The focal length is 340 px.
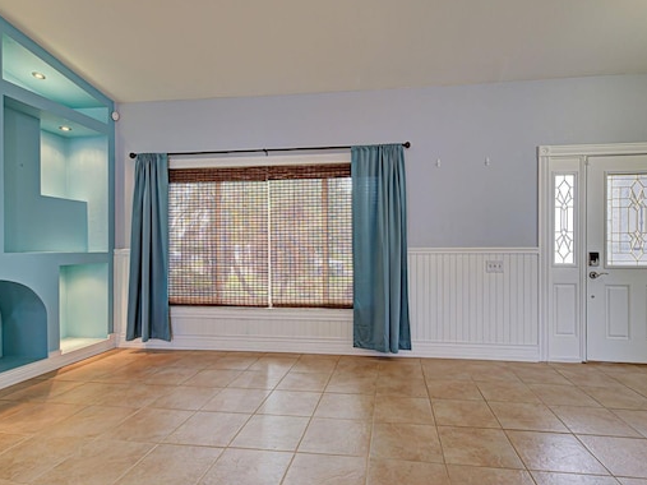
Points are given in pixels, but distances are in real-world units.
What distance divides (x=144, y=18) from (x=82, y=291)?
307 centimetres

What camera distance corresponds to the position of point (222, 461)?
192 centimetres

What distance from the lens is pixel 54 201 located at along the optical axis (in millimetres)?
3892

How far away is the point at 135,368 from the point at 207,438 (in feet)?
5.70

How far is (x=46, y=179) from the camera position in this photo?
411 centimetres

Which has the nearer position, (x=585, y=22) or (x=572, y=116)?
(x=585, y=22)

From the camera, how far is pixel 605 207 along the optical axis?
3.26 metres

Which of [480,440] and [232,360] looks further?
[232,360]

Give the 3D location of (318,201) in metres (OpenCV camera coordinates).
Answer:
(-0.05, -0.45, 3.73)

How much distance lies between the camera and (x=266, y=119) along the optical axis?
3.84m

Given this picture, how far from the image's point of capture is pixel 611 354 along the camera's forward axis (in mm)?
3264

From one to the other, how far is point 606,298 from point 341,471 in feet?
10.4

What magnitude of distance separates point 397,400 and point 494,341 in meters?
1.47

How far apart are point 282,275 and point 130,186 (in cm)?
210

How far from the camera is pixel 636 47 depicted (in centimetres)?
291

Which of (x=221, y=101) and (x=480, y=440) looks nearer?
(x=480, y=440)

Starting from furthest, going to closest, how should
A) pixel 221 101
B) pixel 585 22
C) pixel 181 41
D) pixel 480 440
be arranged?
pixel 221 101
pixel 181 41
pixel 585 22
pixel 480 440

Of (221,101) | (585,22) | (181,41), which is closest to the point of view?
(585,22)

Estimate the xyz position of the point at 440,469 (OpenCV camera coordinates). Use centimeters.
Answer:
(63, 120, 179)

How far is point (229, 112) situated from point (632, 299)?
182 inches

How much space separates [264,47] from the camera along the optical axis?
126 inches

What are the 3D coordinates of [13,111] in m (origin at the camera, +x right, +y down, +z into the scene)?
(-3.04, -1.29, 3.50)

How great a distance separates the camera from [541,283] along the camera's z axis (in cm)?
336
